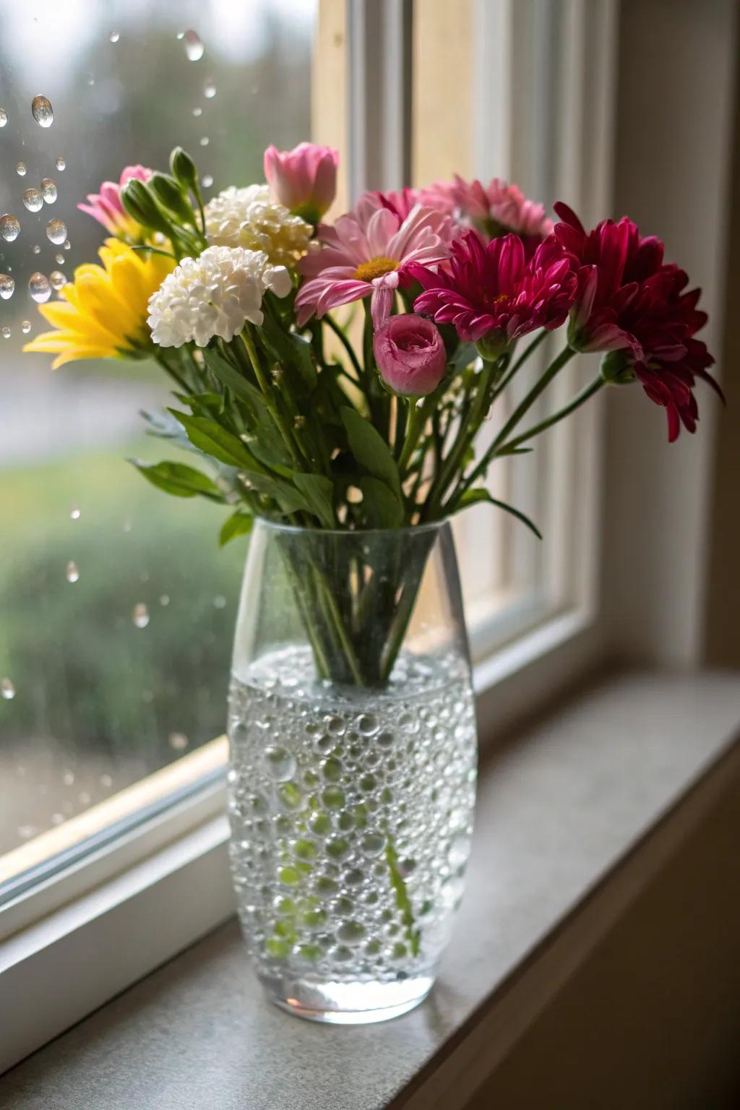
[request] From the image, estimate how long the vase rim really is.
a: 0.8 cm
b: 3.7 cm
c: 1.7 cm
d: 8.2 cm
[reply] d: 8.2 cm
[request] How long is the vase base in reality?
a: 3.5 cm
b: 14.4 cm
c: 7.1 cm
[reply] c: 7.1 cm
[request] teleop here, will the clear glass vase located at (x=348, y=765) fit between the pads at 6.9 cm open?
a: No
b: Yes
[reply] a: No
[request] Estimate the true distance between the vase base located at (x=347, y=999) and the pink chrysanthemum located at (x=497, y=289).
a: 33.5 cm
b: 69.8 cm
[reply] a: 33.5 cm
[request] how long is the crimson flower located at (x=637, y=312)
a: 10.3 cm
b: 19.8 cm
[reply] a: 10.3 cm
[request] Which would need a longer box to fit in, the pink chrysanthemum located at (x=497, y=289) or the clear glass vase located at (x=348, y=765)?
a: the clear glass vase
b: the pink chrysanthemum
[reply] a: the clear glass vase
